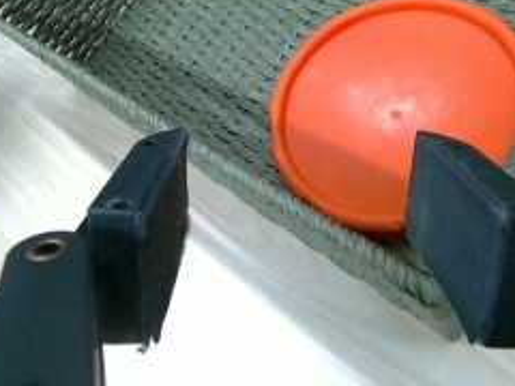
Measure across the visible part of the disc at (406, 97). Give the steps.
True span: about 14.9 cm
Opposite edges: (287, 179), (510, 27)
Apparent span = sqrt((510 - 287)^2 + (179 - 27)^2) = 270 px
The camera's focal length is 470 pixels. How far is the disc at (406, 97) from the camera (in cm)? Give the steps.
Distance from the camera = focal length * true span / apparent span = 470 * 14.9 / 270 = 25.9 cm
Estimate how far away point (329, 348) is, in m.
0.248
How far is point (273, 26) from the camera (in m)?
0.362
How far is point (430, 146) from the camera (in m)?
0.096
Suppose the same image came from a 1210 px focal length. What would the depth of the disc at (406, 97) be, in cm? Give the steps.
Distance from the camera = focal length * true span / apparent span = 1210 * 14.9 / 270 = 66.8 cm
